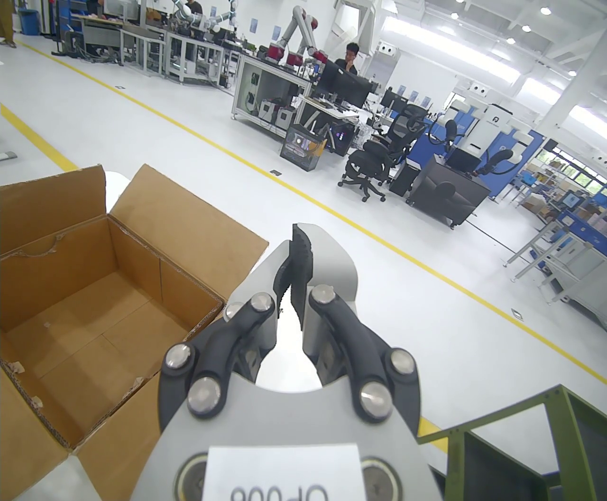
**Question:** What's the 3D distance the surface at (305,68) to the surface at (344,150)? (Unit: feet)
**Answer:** 4.5 feet

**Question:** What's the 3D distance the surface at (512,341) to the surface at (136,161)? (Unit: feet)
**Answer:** 11.5 feet

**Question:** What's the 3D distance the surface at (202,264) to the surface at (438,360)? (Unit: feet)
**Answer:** 5.4 feet

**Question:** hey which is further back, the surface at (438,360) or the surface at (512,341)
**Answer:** the surface at (512,341)

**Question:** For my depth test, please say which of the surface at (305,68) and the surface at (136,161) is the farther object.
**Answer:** the surface at (305,68)

